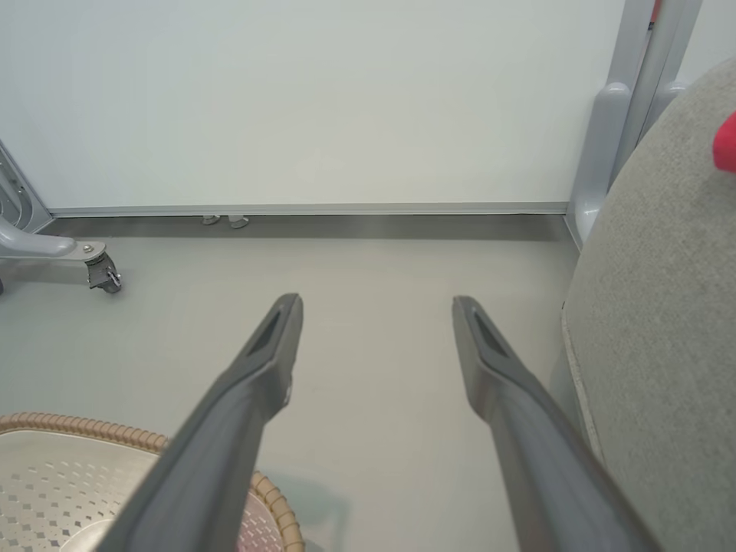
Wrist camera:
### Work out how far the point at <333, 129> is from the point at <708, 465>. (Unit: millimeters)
Approximately 505 mm.

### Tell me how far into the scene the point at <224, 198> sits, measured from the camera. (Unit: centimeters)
That's 63 cm.

